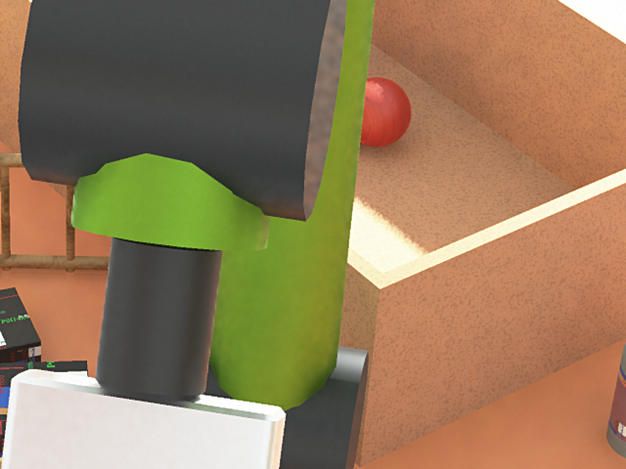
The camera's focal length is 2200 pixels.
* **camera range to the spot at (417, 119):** 2.03 m
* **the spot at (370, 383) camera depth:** 1.60 m
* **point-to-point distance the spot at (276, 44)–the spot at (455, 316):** 0.77 m
